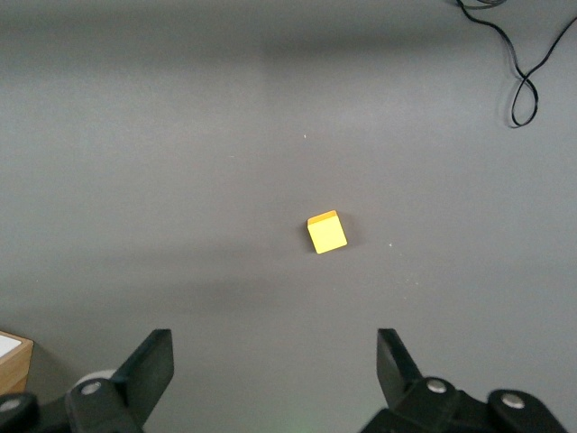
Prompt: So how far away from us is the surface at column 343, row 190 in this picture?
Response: The surface at column 343, row 190 appears at a camera distance of 23.2 inches.

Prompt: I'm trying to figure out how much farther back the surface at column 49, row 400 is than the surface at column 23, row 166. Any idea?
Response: How much farther the surface at column 49, row 400 is than the surface at column 23, row 166 from the camera: 4.0 inches.

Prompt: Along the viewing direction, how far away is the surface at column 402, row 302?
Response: The z-distance from the camera to the surface at column 402, row 302 is 24.6 inches.

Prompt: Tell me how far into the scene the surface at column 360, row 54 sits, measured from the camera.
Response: From where the picture was taken, the surface at column 360, row 54 is about 21.4 inches away.

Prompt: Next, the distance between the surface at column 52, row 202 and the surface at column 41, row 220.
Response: The direct distance between the surface at column 52, row 202 and the surface at column 41, row 220 works out to 1.6 inches.

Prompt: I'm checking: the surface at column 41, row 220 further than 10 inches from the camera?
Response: yep

